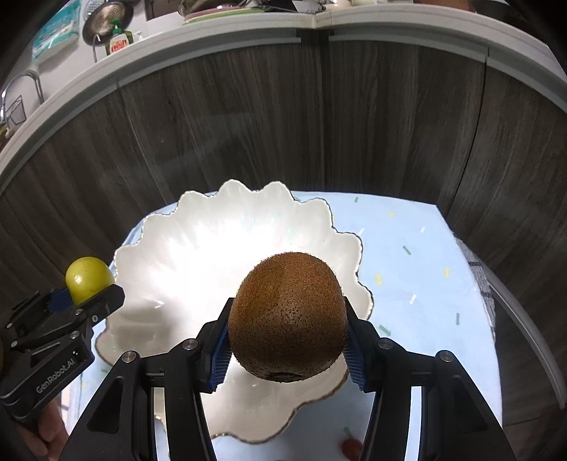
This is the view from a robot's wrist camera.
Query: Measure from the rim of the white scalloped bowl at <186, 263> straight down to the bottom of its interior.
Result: 2.4in
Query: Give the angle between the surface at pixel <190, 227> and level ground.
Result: 55 degrees
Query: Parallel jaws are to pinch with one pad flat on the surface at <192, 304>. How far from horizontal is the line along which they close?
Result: 87 degrees
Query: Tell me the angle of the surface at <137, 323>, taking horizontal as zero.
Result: 50 degrees
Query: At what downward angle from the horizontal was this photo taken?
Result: 45 degrees
